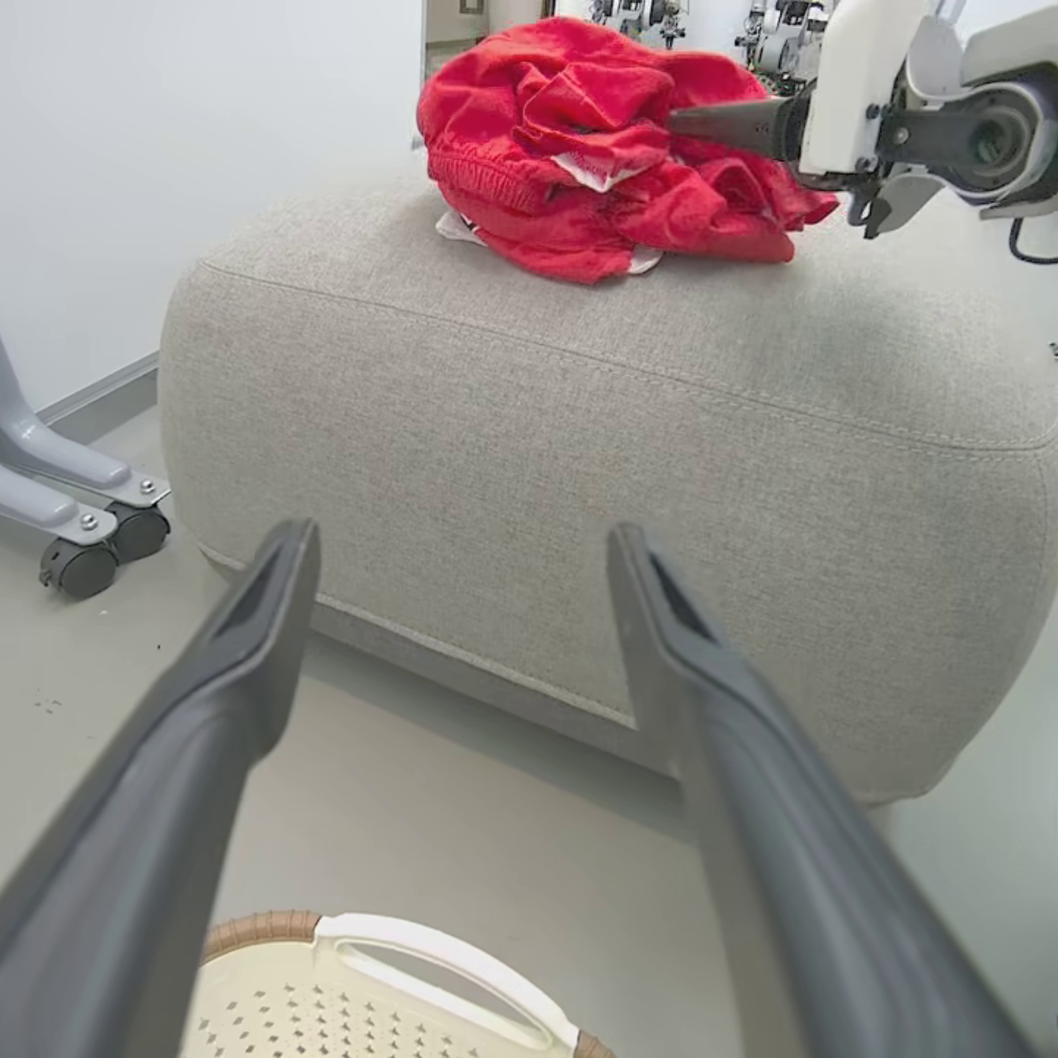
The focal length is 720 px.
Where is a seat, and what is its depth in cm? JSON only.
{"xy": [619, 443], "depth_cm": 35.9}
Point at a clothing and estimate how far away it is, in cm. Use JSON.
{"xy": [604, 147], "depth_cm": 36.0}
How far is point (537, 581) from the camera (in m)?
0.408
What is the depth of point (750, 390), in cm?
34.4
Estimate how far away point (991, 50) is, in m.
0.253
